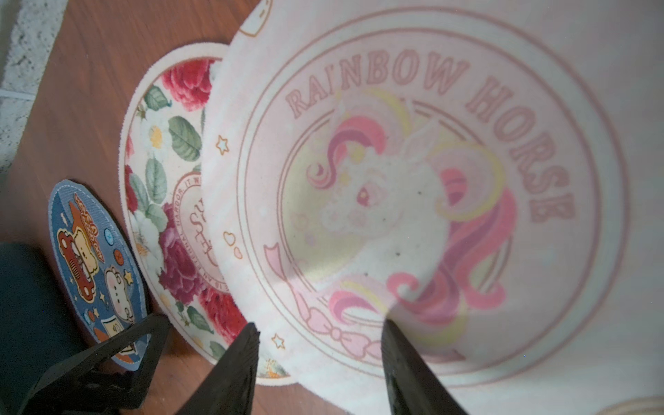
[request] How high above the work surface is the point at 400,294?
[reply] 0 mm
